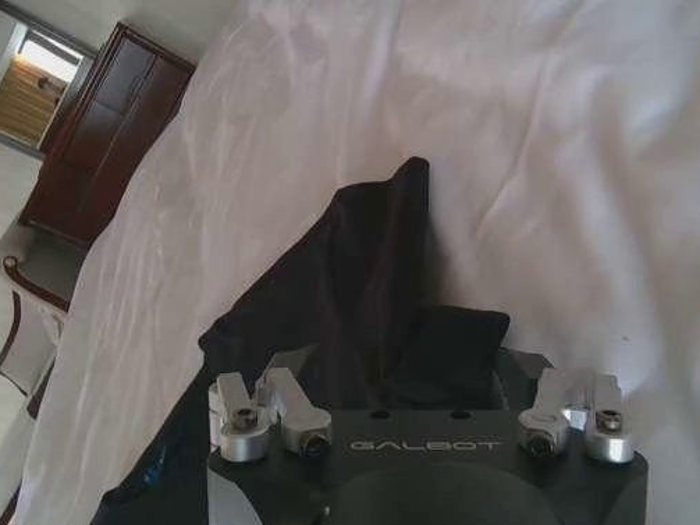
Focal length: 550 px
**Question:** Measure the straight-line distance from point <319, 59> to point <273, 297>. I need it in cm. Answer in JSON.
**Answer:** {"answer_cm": 29.4}

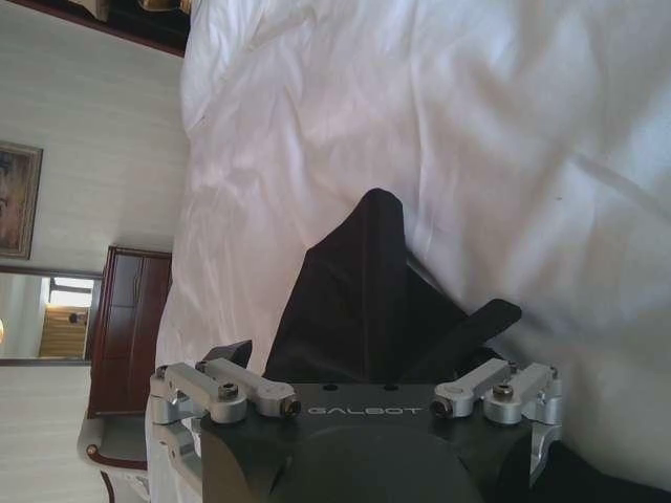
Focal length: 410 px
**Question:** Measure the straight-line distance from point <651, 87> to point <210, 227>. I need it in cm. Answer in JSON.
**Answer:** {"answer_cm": 77.7}

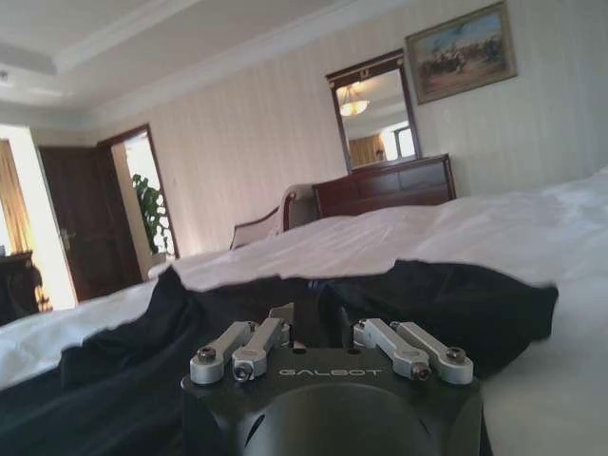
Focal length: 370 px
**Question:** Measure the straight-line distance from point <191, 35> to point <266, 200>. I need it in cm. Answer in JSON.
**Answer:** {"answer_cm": 171.3}

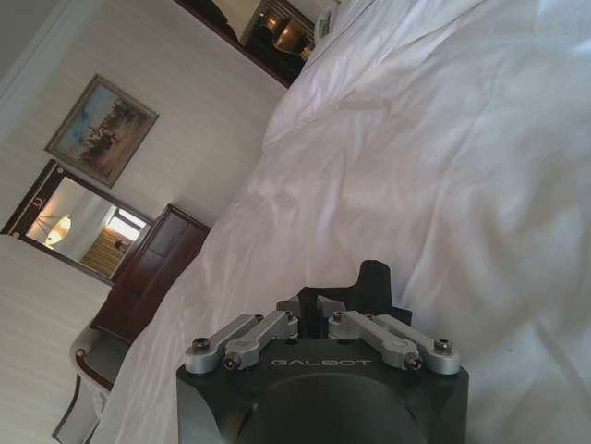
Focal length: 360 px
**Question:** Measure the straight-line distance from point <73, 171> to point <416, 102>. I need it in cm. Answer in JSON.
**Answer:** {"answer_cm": 338.1}

